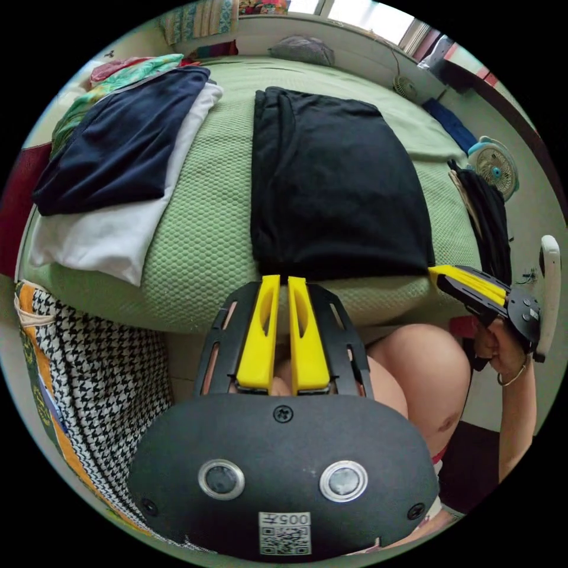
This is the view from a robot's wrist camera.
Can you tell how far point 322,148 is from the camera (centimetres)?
19.2 centimetres
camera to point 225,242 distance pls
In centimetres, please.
17.4 centimetres
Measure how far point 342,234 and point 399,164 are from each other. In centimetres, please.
20.8 centimetres
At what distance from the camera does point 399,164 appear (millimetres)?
205 millimetres
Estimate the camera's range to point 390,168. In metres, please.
0.204 metres
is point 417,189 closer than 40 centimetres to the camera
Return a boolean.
true
